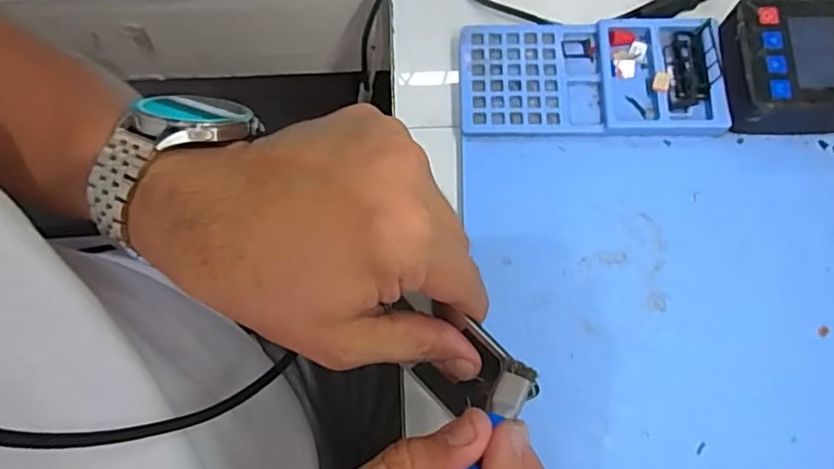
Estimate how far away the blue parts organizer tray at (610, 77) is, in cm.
36.2
